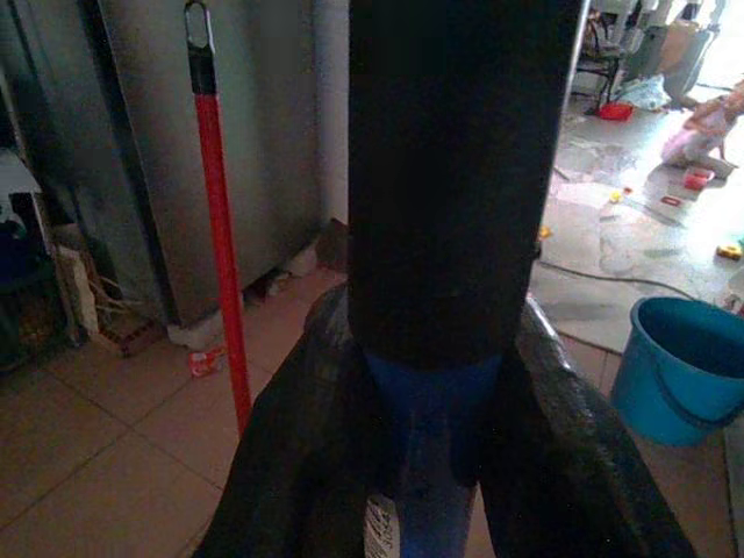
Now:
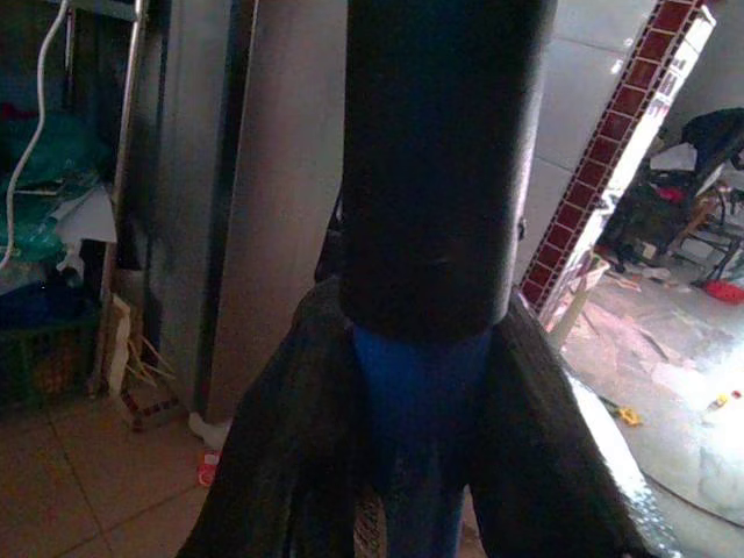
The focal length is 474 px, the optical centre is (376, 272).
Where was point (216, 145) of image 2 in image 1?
[96, 76]
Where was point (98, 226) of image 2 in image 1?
[17, 180]
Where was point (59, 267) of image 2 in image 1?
[1, 221]
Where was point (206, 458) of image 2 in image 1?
[193, 357]
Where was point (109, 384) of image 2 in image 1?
[86, 327]
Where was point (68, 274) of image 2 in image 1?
[10, 228]
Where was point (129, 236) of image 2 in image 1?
[52, 196]
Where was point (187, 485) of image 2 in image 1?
[185, 379]
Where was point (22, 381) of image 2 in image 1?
[9, 341]
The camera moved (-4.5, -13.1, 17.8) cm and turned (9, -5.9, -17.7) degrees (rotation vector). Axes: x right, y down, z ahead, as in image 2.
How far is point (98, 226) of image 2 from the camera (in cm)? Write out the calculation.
Match in image 1: (17, 180)
Lens distortion: small
With the camera's turn undone = (17, 180) rotated by (-9, 5.9, 17.7) degrees = (127, 171)
Disparity in y = 171 - 226 = -55 px
Pixels from centre = 171 - 272 = -101 px
Depth = (focal length × move down - pixels from centre × move ahead) / disparity = (474 × (-13.1) - (-101) × 17.8) / (-55) = (-6209.4 - (-1797.8)) / (-55) = -4411.6 / (-55) = 80.2 cm
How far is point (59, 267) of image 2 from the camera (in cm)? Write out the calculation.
Match in image 1: (1, 221)
Lens distortion: small
With the camera's turn undone = (1, 221) rotated by (-9, 5.9, 17.7) degrees = (99, 201)
Disparity in y = 201 - 267 = -66 px
Pixels from centre = 201 - 272 = -71 px
Depth = (focal length × move down - pixels from centre × move ahead) / disparity = (474 × (-13.1) - (-71) × 17.8) / (-66) = (-6209.4 - (-1263.8)) / (-66) = -4945.6 / (-66) = 74.9 cm
